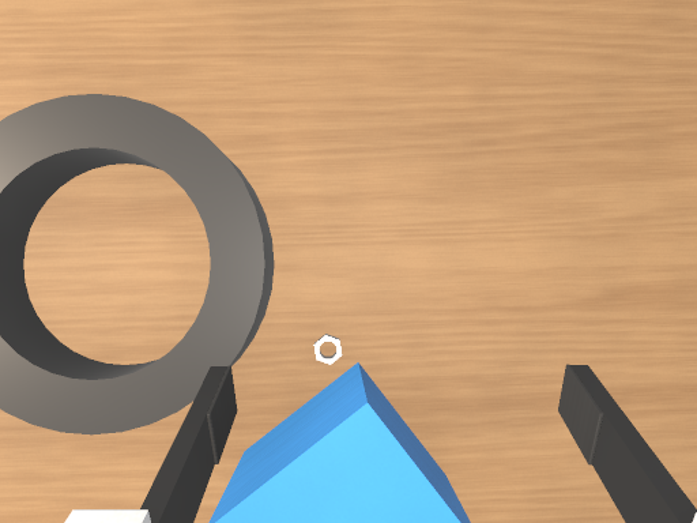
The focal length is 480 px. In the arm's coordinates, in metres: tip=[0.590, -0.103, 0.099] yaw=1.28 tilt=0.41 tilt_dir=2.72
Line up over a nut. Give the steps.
Nut: at (323, 357)
Where the gripper would land: (385, 366)
Offset right in the picture ≈ -0.024 m
Offset up in the picture ≈ 0.005 m
Picture right, in the arm's axes = (cos(yaw), sin(yaw)) = (cos(1.28), sin(1.28)) = (0.287, 0.958)
Picture up, in the arm's axes = (-sin(yaw), cos(yaw)) = (-0.958, 0.287)
Move = offset right × picture right + offset up × picture up = -0.024 × (0.287, 0.958) + 0.005 × (-0.958, 0.287) = (-0.012, -0.022) m
New position = tip + move = (0.590, -0.103) + (-0.012, -0.022) = (0.578, -0.125) m
Distance to move = √((-0.012)² + (-0.022)²) = 0.025 m
Lined up to begin with (within 0.02 m)? 0.025 ≥ 0.02, so no
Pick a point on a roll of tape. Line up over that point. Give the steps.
Roll of tape: at (237, 258)
Where the gripper would land: (385, 366)
Offset right in the picture ≈ -0.051 m
Offset up in the picture ≈ 0.042 m
Picture right, in the arm's axes = (cos(yaw), sin(yaw)) = (cos(1.28), sin(1.28)) = (0.287, 0.958)
Picture up, in the arm's axes = (-sin(yaw), cos(yaw)) = (-0.958, 0.287)
Move = offset right × picture right + offset up × picture up = -0.051 × (0.287, 0.958) + 0.042 × (-0.958, 0.287) = (-0.055, -0.037) m
New position = tip + move = (0.590, -0.103) + (-0.055, -0.037) = (0.535, -0.140) m
Distance to move = √((-0.055)² + (-0.037)²) = 0.066 m
Lined up to begin with (within 0.02 m)? 0.066 ≥ 0.02, so no
